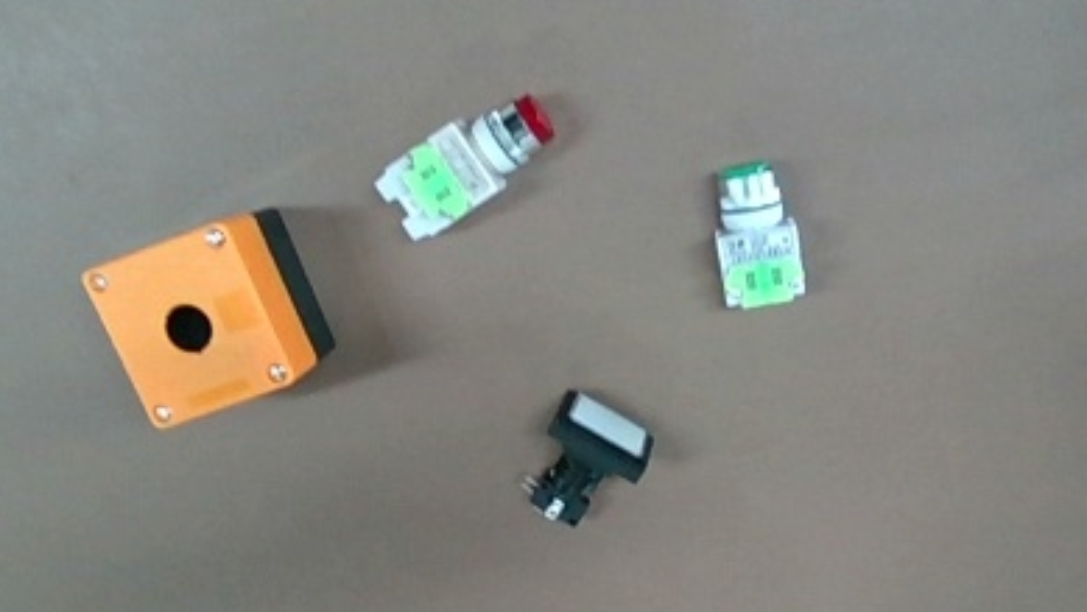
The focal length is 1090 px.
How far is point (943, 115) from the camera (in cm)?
50.4
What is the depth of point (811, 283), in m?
0.528
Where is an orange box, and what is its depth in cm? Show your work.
Position in the image: (210, 317)
Edge pixels: (121, 354), (305, 282)
Apparent size = √((305 − 121)² + (354 − 282)²) = 198 px
Real size ≈ 8.7 cm
Depth = focal length × real size / apparent size = 1090 × 8.7 / 198 = 47.9 cm
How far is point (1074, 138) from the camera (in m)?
0.505
